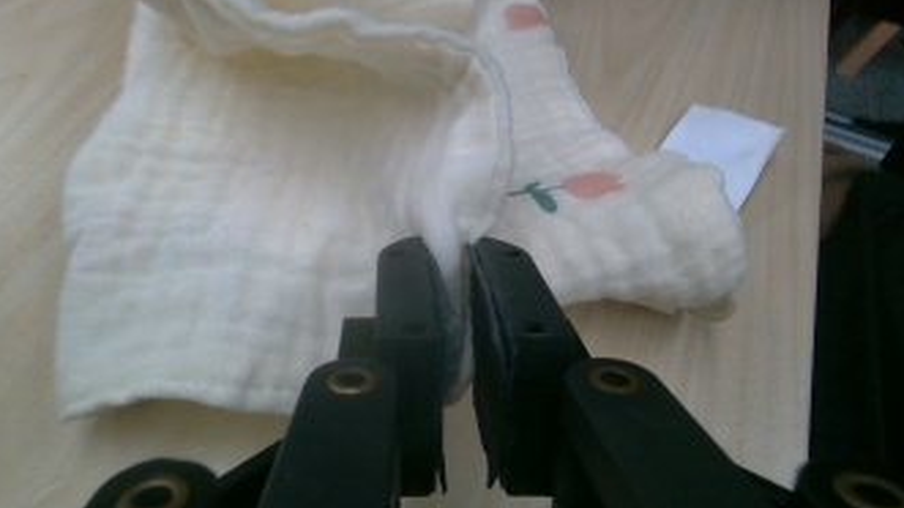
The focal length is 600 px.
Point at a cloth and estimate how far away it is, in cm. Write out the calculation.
Position in the image: (255, 233)
Edge pixels: (69, 167), (716, 167)
Size in the image = 716 − 69 = 647 px
Actual size ≈ 15.3 cm
Distance from the camera = focal length × actual size ÷ size in the image = 600 × 15.3 ÷ 647 = 14.2 cm
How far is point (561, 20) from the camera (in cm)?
21.9
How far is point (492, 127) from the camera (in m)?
0.129
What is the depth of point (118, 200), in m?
0.138
